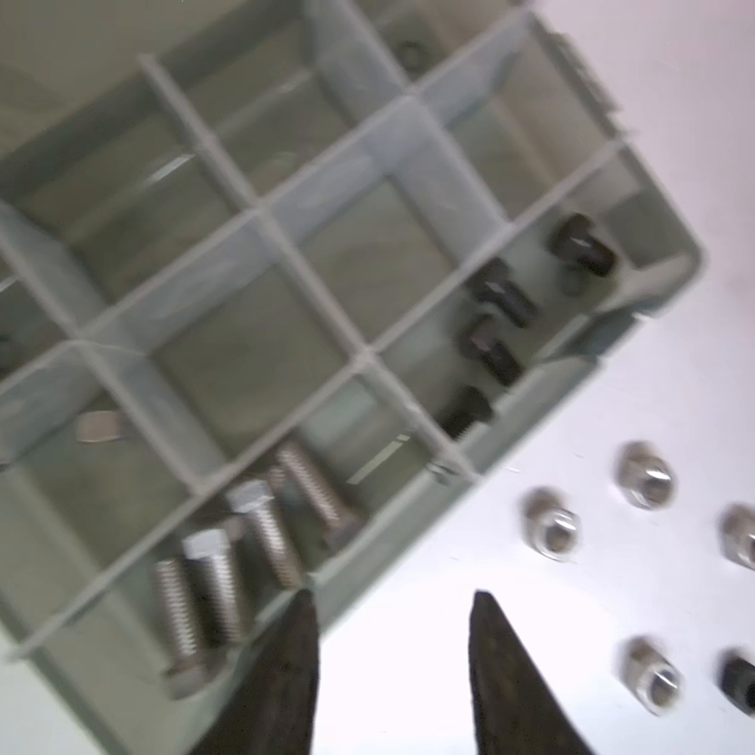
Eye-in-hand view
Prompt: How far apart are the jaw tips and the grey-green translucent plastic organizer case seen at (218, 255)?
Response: 128 millimetres.

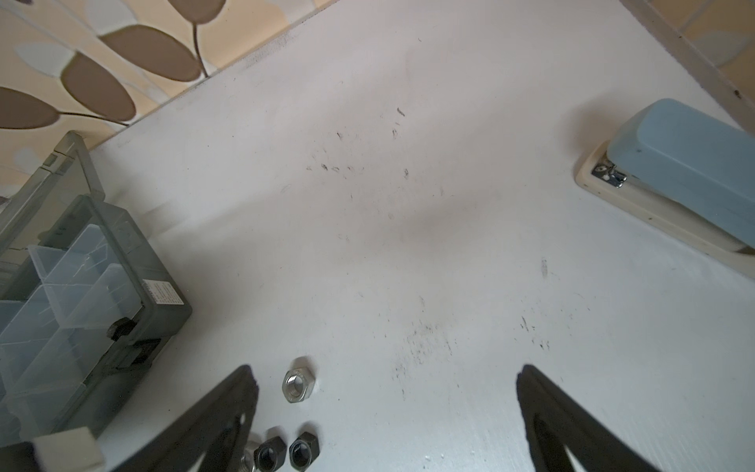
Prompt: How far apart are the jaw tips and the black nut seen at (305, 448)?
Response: 186 millimetres.

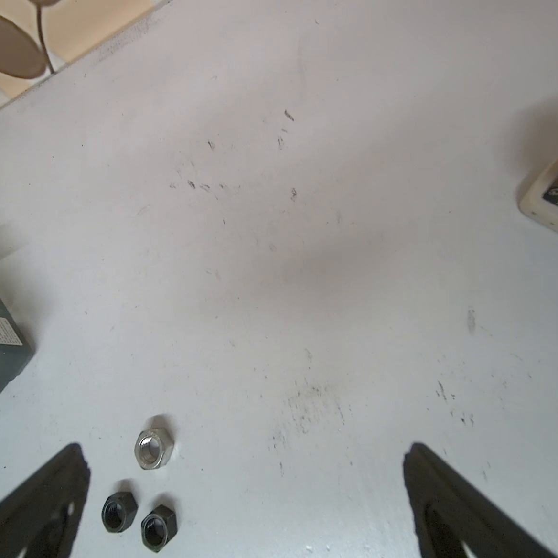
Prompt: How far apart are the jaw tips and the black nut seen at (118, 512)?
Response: 195 millimetres.

